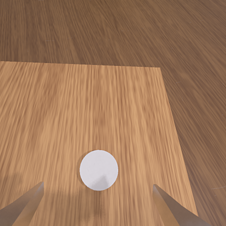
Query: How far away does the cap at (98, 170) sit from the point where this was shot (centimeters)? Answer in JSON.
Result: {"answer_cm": 20.0}
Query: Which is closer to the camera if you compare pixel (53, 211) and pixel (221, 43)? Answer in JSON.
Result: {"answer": "pixel (53, 211)"}
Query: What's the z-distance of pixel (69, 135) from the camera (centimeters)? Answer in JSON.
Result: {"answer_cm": 23.1}
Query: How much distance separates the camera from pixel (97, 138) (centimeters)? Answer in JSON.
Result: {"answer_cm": 23.3}
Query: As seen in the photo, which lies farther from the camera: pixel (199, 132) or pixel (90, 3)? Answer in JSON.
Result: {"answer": "pixel (90, 3)"}
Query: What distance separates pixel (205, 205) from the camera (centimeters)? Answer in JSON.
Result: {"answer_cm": 20.7}
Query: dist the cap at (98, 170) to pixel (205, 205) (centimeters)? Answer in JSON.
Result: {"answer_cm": 14.7}
